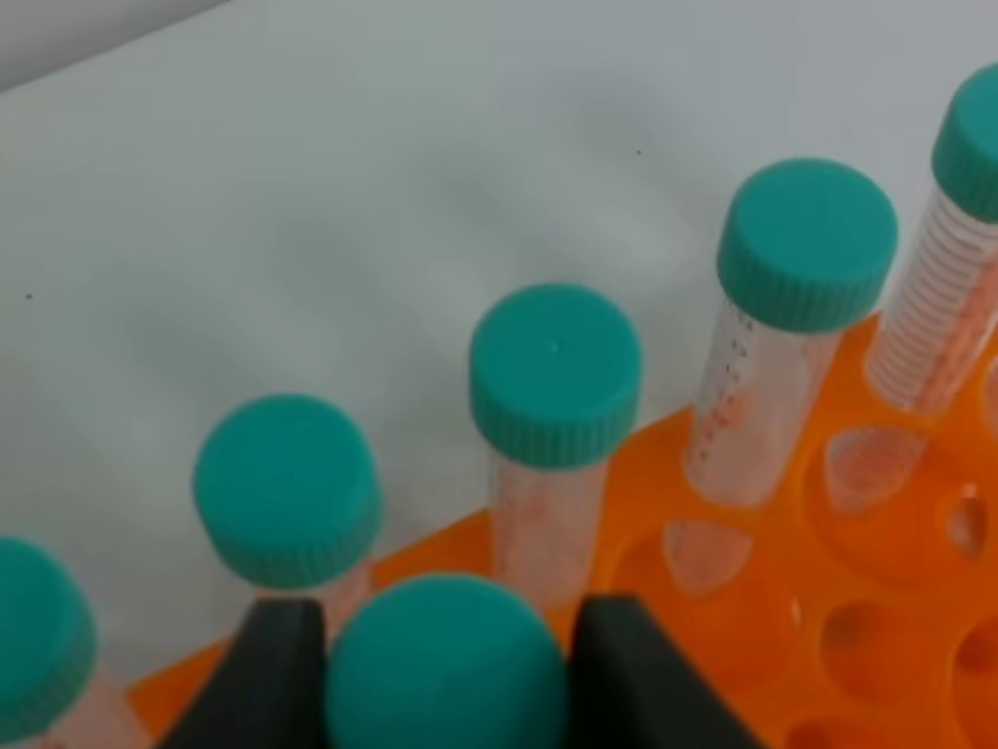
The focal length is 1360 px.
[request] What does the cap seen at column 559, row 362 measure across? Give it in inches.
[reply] I'd estimate 0.7 inches.
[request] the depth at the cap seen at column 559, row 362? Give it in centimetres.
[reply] The depth is 14.9 centimetres.
